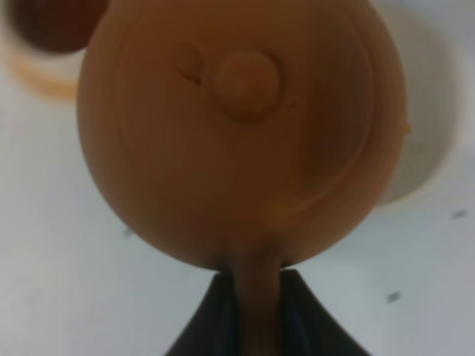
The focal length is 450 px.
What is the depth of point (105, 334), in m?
0.24
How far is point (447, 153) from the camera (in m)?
0.26
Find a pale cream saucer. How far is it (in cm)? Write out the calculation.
Pixel: (427, 141)
Edge pixels: (417, 19), (419, 188)
Size in pixels = √((419 - 417)² + (188 - 19)²) = 169 px
Actual size ≈ 9.6 cm
Distance = focal length × actual size / size in pixels = 450 × 9.6 / 169 = 25.6 cm
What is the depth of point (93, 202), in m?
0.24
